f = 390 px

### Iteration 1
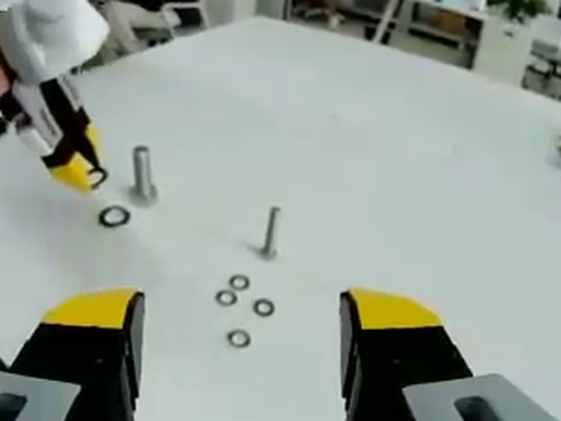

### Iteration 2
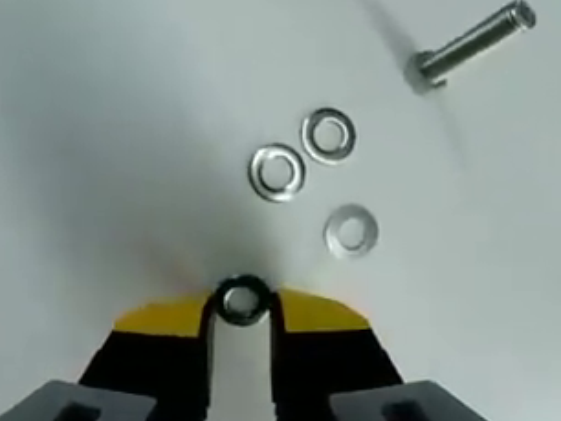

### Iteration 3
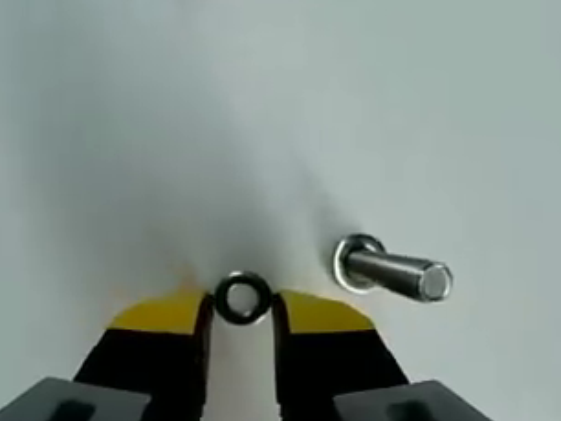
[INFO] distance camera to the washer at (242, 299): 13.0 centimeters
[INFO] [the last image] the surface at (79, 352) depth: 12.1 centimeters
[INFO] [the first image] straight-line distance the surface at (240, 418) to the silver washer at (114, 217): 25.0 centimeters
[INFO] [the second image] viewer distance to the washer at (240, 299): 12.9 centimeters
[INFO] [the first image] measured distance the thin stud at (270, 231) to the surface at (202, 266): 7.2 centimeters
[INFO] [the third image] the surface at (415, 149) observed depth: 14.0 centimeters
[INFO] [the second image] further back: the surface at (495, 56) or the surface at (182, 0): the surface at (495, 56)
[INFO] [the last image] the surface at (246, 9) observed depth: 13.4 centimeters
